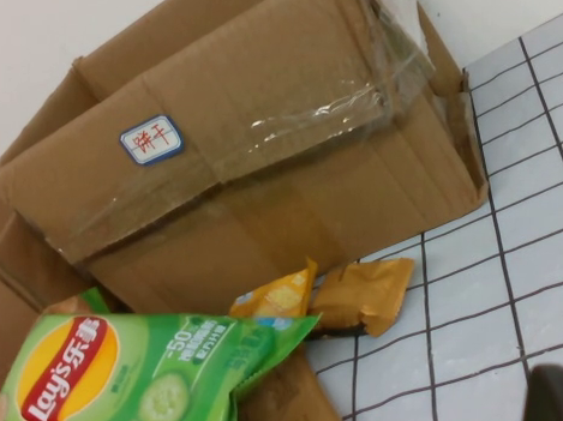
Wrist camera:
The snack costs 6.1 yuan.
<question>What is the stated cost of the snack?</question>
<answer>The stated cost of the snack is 6.1 yuan.</answer>
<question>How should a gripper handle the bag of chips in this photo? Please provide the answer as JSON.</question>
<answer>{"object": "bag of chips", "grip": "gentle pinch on the sealed edge", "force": "low", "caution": "avoid squeezing the middle, as the contents may be crushed"}</answer>
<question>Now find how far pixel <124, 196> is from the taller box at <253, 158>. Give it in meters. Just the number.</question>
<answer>0.092</answer>
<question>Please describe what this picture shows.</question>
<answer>The picture shows a green bag of Lay's chips and several small yellow and orange-brown packets beside a labelled cardboard box on a white surface with a dark grid pattern.</answer>
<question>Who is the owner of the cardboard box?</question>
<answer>The owner of the cardboard box cannot be determined from the photo.</answer>
